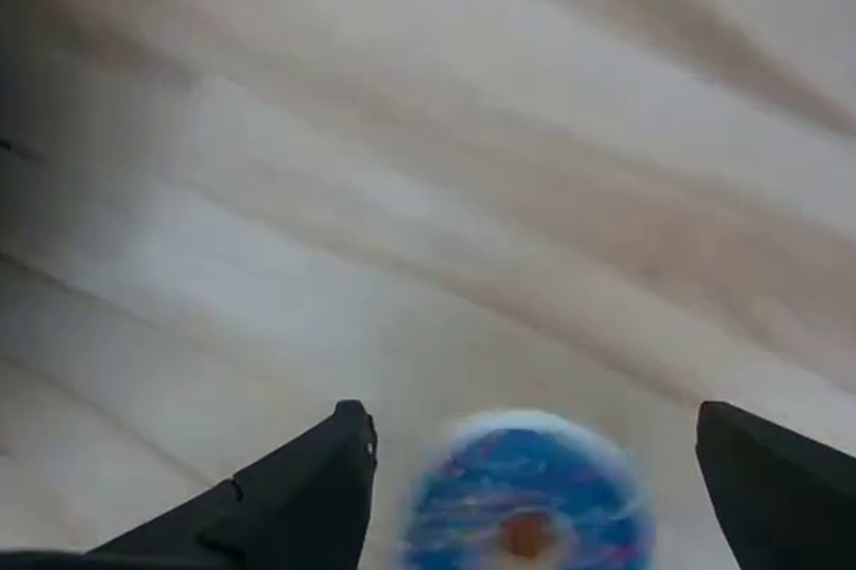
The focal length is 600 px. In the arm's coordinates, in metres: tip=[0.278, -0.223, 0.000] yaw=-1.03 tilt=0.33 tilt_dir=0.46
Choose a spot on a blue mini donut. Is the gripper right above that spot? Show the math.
Blue mini donut: at (523, 528)
Going straight down, the gripper lands at: (536, 416)
Gap right in the image: about -0.004 m
Gap up in the image: about -0.018 m
Image right, in the arm's axes = (cos(yaw), sin(yaw)) = (cos(-1.03), sin(-1.03)) = (0.515, -0.857)
Image up, in the arm's axes = (-sin(yaw), cos(yaw)) = (0.857, 0.515)
Move = gap right * image right + gap up * image up = -0.004 * (0.515, -0.857) + (-0.018) * (0.857, 0.515) = (-0.017, -0.006) m
Goal = tip + move = (0.278, -0.223) + (-0.017, -0.006) = (0.261, -0.229) m
Distance to move = sqrt((-0.017)^2 + (-0.006)^2) = 0.018 m
Lined up (within 0.02 m)? 0.018 < 0.02, so yes
